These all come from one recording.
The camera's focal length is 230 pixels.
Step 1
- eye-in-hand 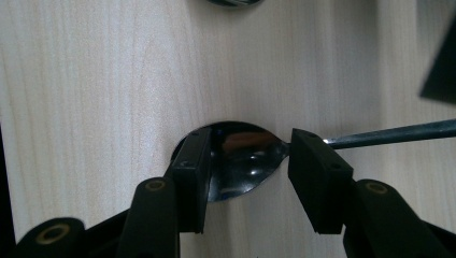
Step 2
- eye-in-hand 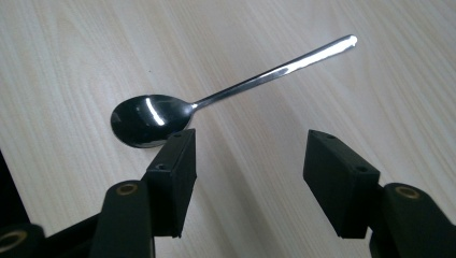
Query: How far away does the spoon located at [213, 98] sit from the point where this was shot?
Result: Roughly 16.5 centimetres
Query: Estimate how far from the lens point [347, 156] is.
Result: Roughly 7.8 centimetres
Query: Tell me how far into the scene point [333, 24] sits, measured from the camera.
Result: Roughly 18.0 centimetres
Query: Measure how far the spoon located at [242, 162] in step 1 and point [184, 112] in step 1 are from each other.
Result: Roughly 3.8 centimetres
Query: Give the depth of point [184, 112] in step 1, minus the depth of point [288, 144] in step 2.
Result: -5.3 centimetres
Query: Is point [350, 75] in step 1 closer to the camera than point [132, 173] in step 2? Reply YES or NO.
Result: YES
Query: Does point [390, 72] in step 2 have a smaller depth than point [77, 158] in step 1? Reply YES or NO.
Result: NO
